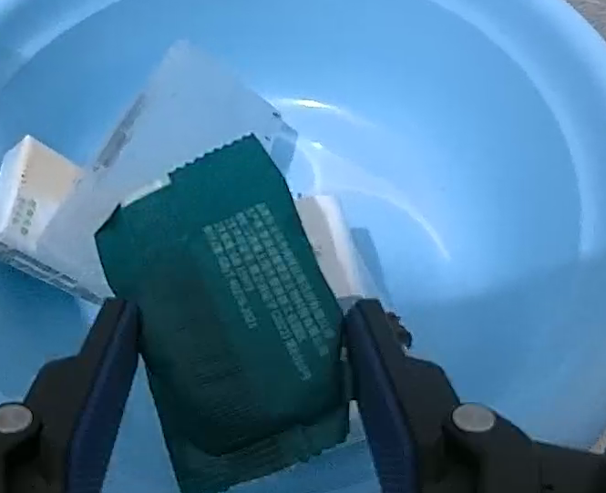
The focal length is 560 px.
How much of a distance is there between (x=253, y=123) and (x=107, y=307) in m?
0.14

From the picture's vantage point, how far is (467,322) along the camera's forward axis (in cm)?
20.8

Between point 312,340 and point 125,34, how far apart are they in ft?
0.58

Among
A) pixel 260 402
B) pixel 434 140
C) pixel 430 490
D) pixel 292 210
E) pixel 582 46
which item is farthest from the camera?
pixel 434 140

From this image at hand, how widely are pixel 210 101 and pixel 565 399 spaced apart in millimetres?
171

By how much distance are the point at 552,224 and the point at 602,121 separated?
0.123 feet

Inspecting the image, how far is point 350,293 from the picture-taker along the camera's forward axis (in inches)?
6.25

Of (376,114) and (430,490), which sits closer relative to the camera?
(430,490)

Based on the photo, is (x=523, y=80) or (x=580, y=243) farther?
(x=523, y=80)

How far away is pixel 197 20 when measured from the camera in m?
0.24

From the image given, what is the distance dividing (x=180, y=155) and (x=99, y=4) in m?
0.09

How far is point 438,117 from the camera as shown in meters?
0.23

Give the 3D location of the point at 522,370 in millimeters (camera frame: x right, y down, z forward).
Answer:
(59, 34, 140)

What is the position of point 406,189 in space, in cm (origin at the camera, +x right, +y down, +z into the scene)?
(4.6, -2.5, 24.6)

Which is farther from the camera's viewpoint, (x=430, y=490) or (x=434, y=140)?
(x=434, y=140)

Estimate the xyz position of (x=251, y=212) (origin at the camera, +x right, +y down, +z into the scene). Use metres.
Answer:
(-0.012, -0.008, 0.135)

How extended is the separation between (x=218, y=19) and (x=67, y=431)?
0.21 m

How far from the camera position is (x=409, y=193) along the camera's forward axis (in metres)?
0.24

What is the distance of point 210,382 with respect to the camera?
0.380 ft

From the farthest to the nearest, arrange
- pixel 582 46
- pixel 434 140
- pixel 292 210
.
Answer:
pixel 434 140
pixel 582 46
pixel 292 210

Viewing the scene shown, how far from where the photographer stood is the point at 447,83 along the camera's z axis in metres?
0.22

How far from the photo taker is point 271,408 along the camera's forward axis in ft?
0.37

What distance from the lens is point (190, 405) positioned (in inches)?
4.53
